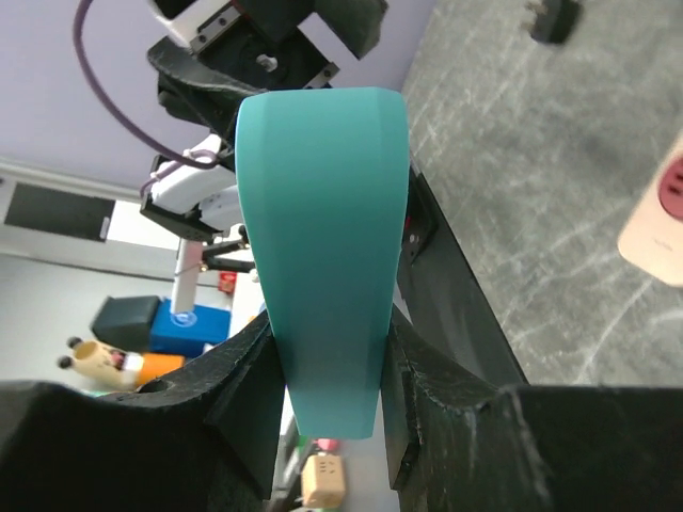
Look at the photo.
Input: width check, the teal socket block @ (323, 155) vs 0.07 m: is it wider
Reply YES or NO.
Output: NO.
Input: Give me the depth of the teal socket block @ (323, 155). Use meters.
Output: About 0.076 m from the camera.
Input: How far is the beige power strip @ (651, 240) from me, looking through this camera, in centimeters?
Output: It's roughly 21.5 cm from the lens.
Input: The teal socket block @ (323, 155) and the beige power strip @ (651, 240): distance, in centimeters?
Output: About 21.2 cm, straight-line.
